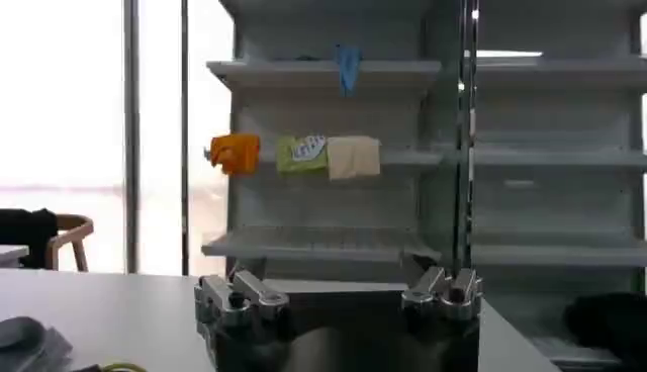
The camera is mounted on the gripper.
| breadth of the cloth at (354, 152) | 0.19 meters. |
| the cloth at (354, 152) z distance from camera | 1.23 meters. |
